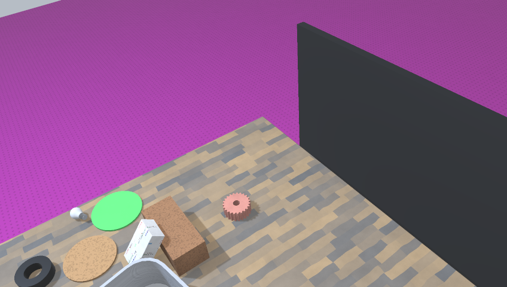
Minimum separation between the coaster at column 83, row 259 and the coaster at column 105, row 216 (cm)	1.3
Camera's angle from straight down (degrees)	50
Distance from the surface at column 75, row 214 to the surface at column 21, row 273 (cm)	14.1
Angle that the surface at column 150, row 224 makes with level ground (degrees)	40
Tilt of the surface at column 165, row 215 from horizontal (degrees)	0
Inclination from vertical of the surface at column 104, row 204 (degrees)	90
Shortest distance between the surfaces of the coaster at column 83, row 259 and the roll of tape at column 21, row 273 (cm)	1.4
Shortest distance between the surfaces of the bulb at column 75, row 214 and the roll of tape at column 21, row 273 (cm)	9.5
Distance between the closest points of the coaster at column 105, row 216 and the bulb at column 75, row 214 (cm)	0.7
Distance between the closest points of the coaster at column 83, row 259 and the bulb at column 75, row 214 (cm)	4.5
